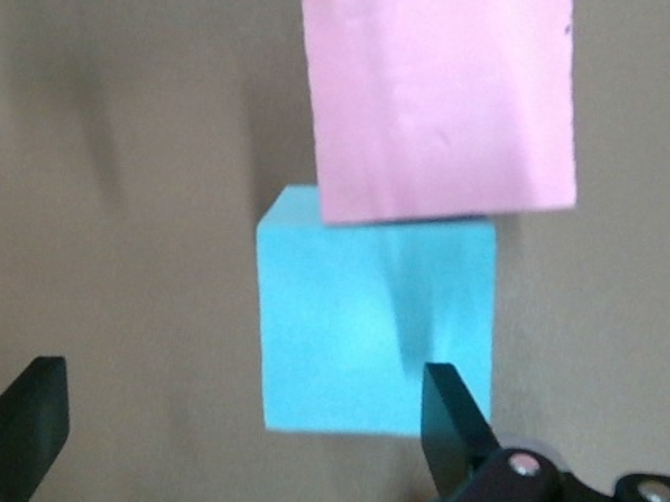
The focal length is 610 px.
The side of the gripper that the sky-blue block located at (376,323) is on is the right.
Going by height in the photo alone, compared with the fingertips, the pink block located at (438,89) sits higher.
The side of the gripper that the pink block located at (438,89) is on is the right.
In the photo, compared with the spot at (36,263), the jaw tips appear lower.
